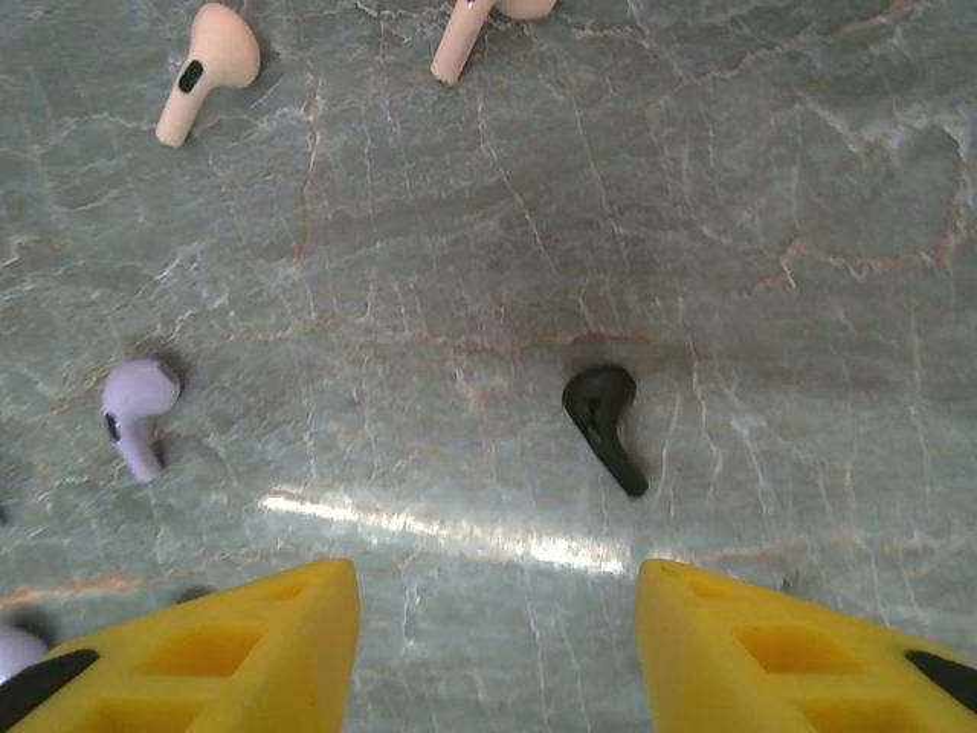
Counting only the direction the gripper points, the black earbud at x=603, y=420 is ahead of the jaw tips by 4.1 cm.
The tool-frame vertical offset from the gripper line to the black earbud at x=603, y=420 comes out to 0.5 cm up.
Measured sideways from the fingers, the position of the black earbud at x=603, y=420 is 2.3 cm to the right.
